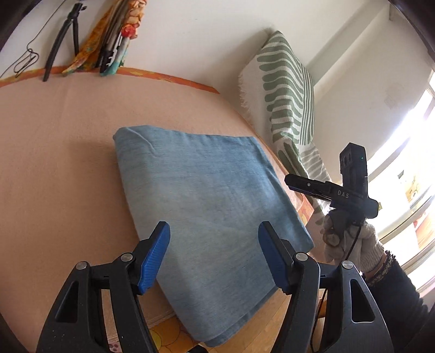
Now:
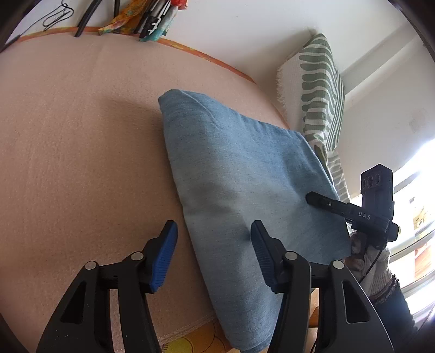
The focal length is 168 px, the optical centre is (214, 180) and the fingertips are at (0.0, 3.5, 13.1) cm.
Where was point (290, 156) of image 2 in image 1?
[242, 162]
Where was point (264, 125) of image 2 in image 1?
[211, 138]
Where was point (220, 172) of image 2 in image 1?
[154, 196]
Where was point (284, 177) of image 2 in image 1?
[236, 183]
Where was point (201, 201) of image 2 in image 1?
[145, 219]
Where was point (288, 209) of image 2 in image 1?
[232, 216]
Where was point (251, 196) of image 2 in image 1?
[183, 212]
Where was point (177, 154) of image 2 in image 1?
[125, 184]
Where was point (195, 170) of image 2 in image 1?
[137, 196]
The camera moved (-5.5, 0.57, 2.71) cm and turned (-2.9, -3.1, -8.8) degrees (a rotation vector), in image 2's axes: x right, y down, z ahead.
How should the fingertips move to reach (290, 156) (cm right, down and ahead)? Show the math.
In image 1: (242, 162)
Lens distortion: too large to triangulate
Estimated depth ~ 21.4 cm
Right of the camera ~ 10.4 cm
Down from the camera ~ -3.2 cm
Offset = (right, down, depth) - fingertips = (10.4, -3.2, 21.4) - (0.0, 3.5, 13.1) = (10.4, -6.7, 8.3) cm
Between the fingers? no
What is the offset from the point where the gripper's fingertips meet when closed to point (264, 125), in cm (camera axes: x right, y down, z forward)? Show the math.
In image 1: (211, 138)
Lens distortion: too large to triangulate
Estimated depth ~ 21.8 cm
Right of the camera ~ 6.8 cm
Down from the camera ~ -7.6 cm
Offset = (right, down, depth) - fingertips = (6.8, -7.6, 21.8) - (0.0, 3.5, 13.1) = (6.8, -11.1, 8.7) cm
Between the fingers? no
